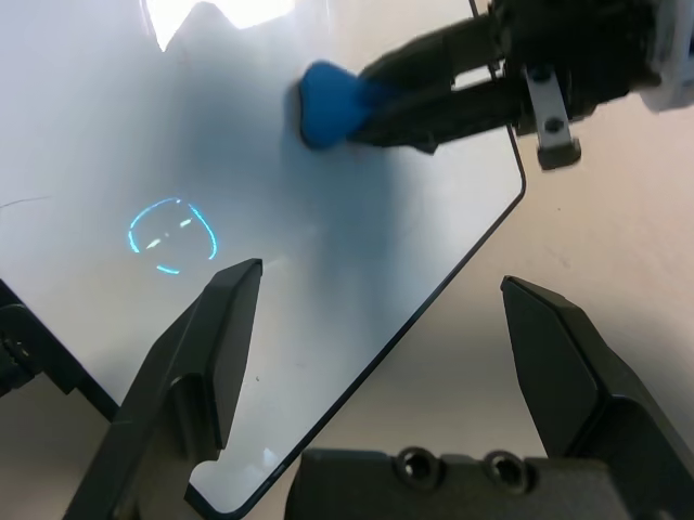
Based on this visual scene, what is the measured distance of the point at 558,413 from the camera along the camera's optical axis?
0.092 metres

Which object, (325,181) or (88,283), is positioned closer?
(88,283)

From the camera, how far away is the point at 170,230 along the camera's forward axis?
17.4 cm

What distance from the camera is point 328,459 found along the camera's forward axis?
0.199ft

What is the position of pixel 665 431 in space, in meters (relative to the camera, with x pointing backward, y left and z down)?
(-0.071, -0.053, 0.028)

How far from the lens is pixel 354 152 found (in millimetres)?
244

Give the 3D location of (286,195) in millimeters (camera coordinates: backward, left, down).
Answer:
(-213, 30, -33)

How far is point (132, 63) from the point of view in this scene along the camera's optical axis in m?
0.161

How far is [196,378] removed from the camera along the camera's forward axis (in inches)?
2.93

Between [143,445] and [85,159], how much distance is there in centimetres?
12.7

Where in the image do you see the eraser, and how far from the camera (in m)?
(326, 103), 0.206 m

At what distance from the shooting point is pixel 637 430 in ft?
0.249

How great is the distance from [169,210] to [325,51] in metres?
0.121

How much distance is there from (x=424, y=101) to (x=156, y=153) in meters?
0.116

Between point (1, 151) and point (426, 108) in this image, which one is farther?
point (426, 108)

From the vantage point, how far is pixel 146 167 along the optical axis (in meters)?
0.166

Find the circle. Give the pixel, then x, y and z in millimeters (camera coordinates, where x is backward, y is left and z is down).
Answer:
(169,232), at (-174, 72, -12)

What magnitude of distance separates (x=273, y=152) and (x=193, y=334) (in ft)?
0.465

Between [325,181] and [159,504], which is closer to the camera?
[159,504]
